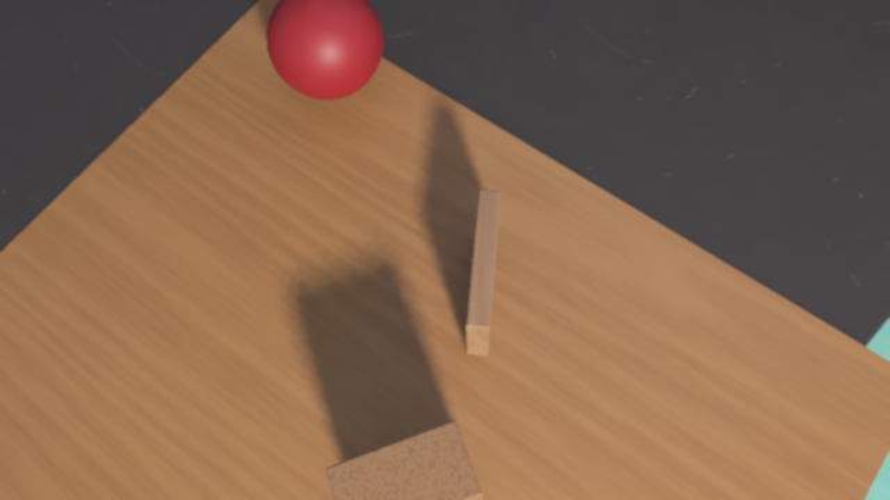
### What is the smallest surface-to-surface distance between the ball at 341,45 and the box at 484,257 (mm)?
116 millimetres

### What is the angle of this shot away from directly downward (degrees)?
23°

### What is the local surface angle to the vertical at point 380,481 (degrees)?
90°

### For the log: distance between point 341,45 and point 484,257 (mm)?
160 millimetres

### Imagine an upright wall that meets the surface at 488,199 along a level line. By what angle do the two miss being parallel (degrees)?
90°

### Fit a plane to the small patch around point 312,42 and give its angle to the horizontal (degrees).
39°

